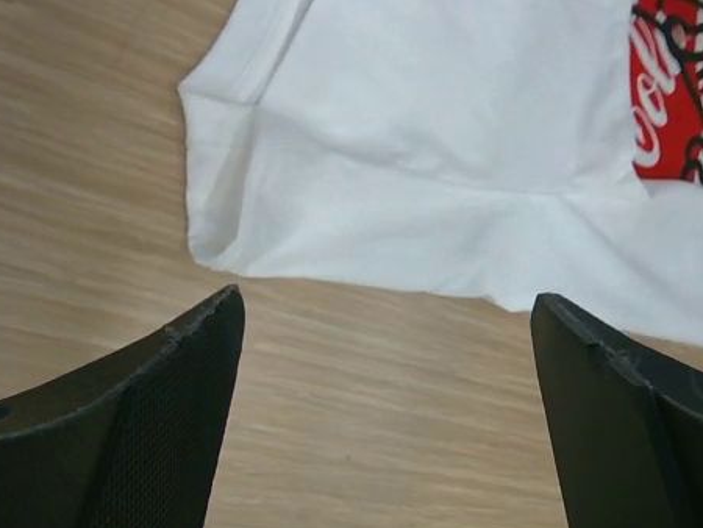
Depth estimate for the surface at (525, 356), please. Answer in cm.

about 39.6 centimetres

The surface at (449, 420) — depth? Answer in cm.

about 38.3 centimetres

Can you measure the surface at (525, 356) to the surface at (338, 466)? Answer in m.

about 0.137 metres

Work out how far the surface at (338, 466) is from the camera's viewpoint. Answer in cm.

about 36.3 centimetres

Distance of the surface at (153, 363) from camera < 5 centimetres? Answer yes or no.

no

